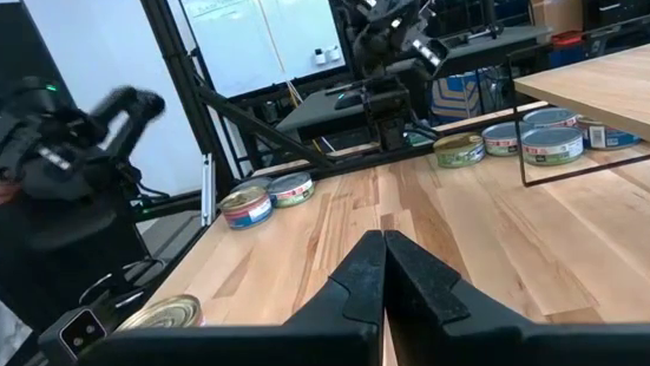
**Question:** What distance separates pixel x=647, y=226 from the camera? A rough figure will do.
**Answer:** From the lens, pixel x=647, y=226 is about 35 centimeters away.

**Question:** What distance separates pixel x=86, y=65 from the camera? A rough figure will do.
**Answer:** From the lens, pixel x=86, y=65 is about 254 centimeters away.

**Question:** What distance separates pixel x=552, y=87 from the camera? A rough figure will do.
**Answer:** From the lens, pixel x=552, y=87 is about 36 centimeters away.

**Question:** What distance separates pixel x=242, y=8 from the camera? A rough figure will do.
**Answer:** From the lens, pixel x=242, y=8 is about 158 centimeters away.

**Question:** What distance separates pixel x=624, y=239 from the camera? A rough figure will do.
**Answer:** From the lens, pixel x=624, y=239 is about 35 centimeters away.

**Question:** What distance separates pixel x=341, y=249 from the camera? A rough figure will do.
**Answer:** From the lens, pixel x=341, y=249 is about 49 centimeters away.

